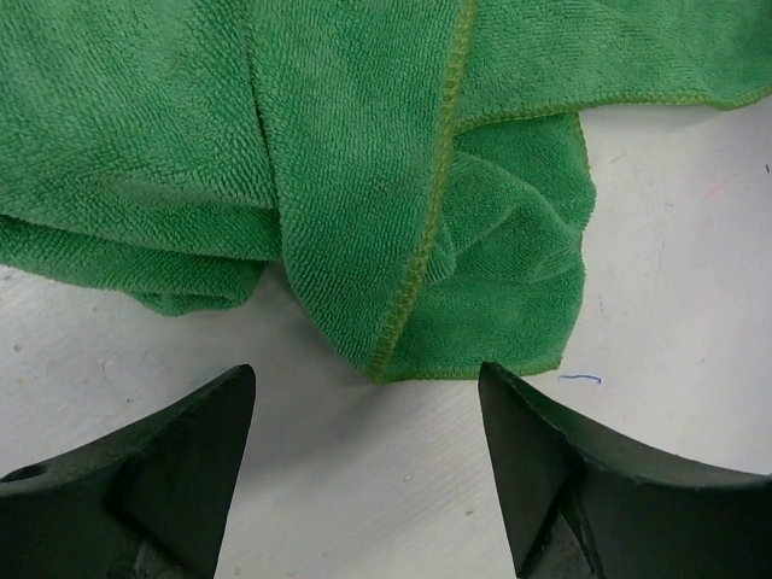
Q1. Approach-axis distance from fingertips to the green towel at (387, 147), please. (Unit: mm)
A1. I'd say 23 millimetres.

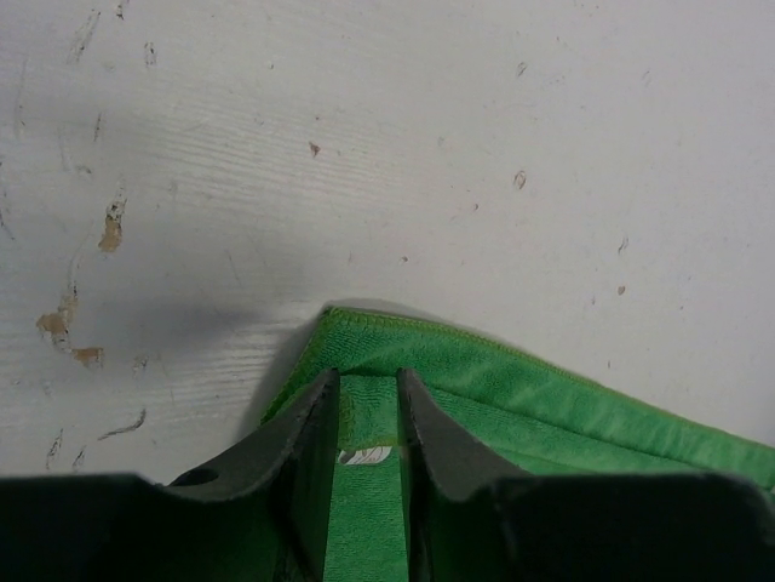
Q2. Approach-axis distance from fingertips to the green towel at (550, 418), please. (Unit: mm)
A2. I'd say 47 millimetres.

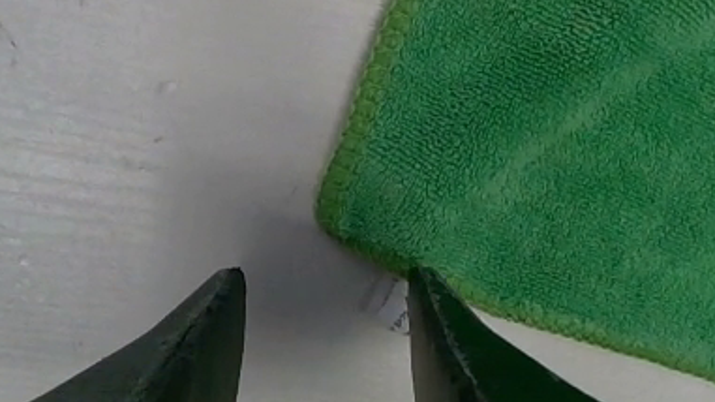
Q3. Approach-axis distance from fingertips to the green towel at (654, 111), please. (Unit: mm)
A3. I'd say 32 millimetres.

